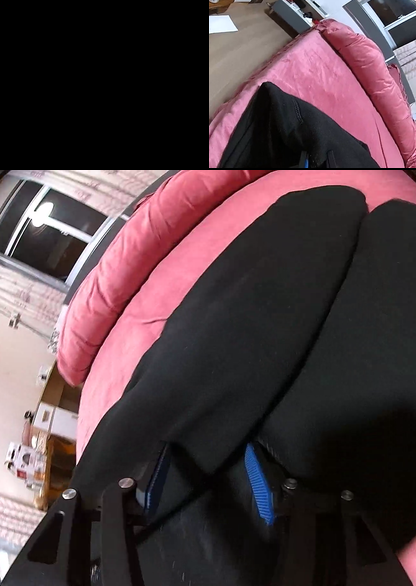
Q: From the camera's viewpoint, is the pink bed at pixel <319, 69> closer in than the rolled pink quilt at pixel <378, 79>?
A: yes
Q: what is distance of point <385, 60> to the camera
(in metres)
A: ~1.83m
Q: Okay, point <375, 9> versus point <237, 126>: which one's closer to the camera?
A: point <237, 126>
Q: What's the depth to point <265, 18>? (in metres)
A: ~1.45m
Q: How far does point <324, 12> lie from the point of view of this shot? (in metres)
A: ~1.64m
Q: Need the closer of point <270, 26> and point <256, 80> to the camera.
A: point <256, 80>
